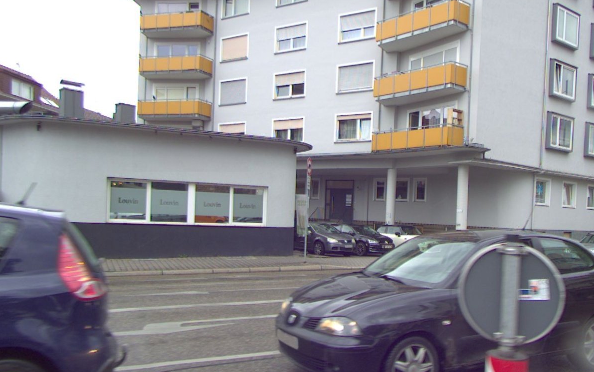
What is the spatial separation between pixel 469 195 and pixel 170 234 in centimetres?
1740

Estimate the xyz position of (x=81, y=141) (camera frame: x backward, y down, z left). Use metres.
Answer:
(-15.89, -1.32, 6.78)

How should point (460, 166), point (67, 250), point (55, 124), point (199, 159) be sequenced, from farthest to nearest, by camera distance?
point (460, 166) → point (199, 159) → point (55, 124) → point (67, 250)

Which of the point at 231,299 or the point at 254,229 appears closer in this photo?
the point at 231,299

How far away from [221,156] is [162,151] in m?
2.01

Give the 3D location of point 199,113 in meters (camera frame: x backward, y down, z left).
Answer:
(-33.52, -4.63, 6.47)

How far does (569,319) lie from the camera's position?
15.9 feet

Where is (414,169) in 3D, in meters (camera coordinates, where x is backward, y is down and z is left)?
(-29.62, -0.97, -7.14)

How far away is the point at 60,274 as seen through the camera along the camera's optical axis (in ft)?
11.1

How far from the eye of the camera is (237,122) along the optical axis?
32.9 metres

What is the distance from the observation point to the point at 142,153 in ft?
54.4

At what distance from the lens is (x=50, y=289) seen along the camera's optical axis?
322 centimetres

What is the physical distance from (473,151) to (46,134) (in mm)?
17493

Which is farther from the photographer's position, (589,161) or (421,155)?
(589,161)

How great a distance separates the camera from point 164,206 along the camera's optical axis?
17021 mm

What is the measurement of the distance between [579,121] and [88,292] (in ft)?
100

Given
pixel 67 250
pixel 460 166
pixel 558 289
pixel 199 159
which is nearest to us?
pixel 558 289

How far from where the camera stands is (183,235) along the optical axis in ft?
56.0

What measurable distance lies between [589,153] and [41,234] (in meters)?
31.9

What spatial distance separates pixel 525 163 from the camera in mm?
24693

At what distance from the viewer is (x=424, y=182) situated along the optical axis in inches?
1179

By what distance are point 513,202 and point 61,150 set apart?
2115cm

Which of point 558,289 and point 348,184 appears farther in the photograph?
point 348,184
